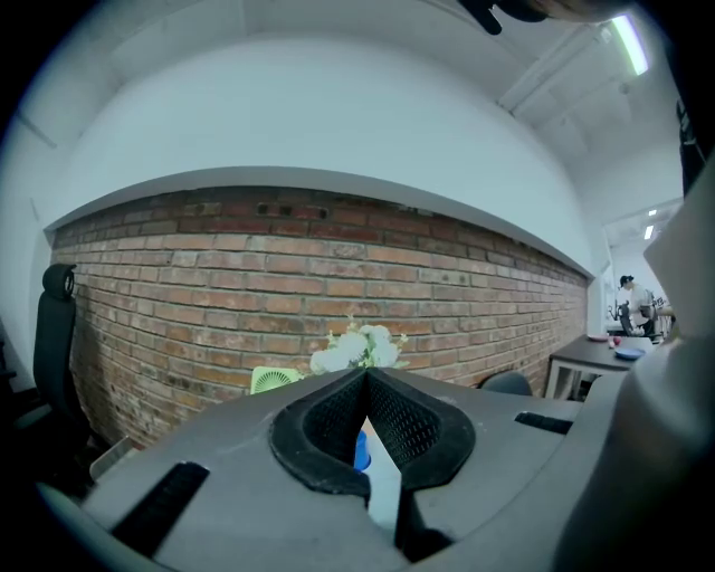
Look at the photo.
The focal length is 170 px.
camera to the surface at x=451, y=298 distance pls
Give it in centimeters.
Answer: 58.0
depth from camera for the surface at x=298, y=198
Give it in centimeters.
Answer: 49.3
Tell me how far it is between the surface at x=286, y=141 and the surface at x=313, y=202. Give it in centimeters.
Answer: 20.0
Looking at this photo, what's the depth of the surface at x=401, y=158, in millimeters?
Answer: 420
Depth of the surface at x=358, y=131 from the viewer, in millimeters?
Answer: 399
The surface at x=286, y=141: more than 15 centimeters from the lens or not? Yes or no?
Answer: Yes.
